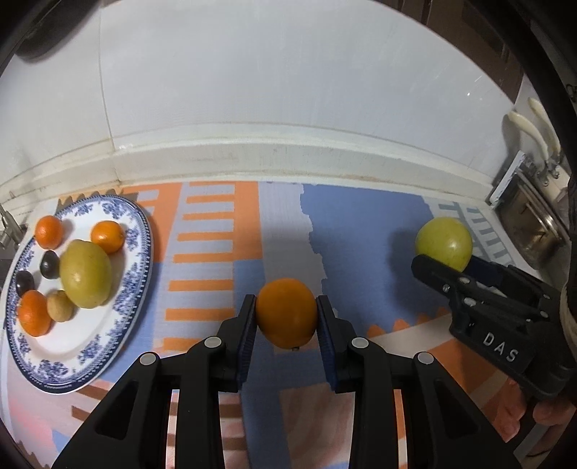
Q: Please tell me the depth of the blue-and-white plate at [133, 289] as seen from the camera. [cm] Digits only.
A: 13.4
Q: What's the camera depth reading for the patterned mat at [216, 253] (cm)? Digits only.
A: 17.9
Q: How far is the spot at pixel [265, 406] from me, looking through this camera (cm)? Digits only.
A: 11.0
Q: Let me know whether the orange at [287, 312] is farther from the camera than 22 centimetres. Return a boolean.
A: False
